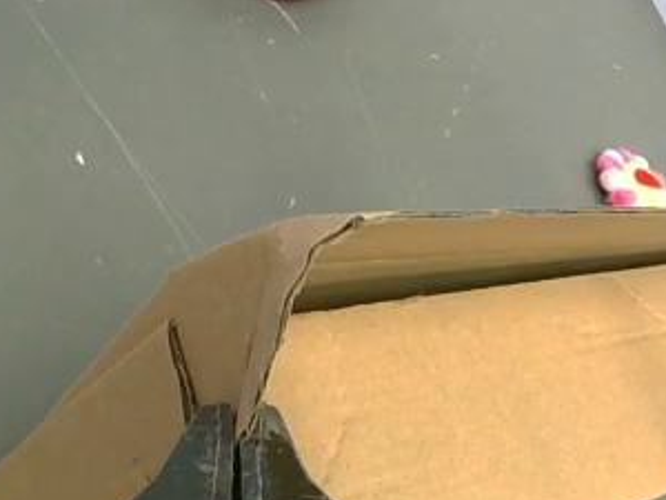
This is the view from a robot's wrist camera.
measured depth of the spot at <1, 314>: 331 mm
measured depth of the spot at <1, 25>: 396 mm
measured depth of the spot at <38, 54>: 401 mm
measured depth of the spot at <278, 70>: 490 mm
